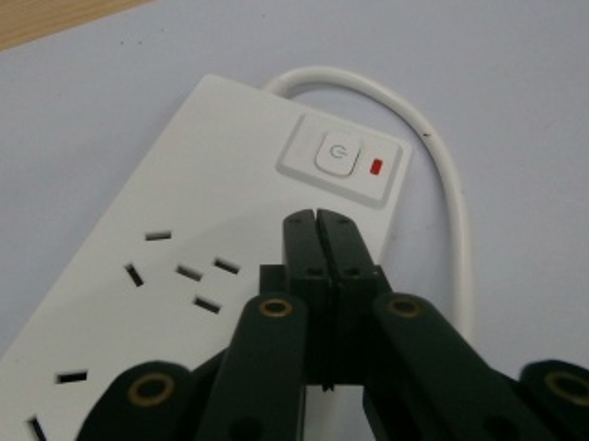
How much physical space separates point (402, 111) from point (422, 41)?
5.8cm

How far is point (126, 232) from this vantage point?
0.393ft

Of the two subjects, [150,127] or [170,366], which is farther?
[150,127]

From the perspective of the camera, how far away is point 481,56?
0.209 metres

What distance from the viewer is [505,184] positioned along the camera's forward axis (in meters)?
0.173

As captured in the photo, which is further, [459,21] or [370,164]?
[459,21]

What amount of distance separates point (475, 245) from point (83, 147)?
16.3 cm

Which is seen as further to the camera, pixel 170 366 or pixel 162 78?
pixel 162 78

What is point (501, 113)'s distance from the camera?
19.2 centimetres

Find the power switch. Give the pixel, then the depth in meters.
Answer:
[335, 155], 0.138 meters

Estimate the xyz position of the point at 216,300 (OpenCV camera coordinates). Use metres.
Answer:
(-0.022, 0.023, 0.113)

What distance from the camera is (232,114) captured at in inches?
5.69

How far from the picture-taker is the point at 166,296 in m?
0.112

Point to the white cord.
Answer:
[437,146]

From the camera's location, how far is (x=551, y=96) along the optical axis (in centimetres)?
20.0

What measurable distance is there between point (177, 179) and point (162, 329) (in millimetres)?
49

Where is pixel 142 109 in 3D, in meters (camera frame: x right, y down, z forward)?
(-0.068, -0.049, 0.174)

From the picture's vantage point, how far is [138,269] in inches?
4.52

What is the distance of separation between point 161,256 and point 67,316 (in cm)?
3.0
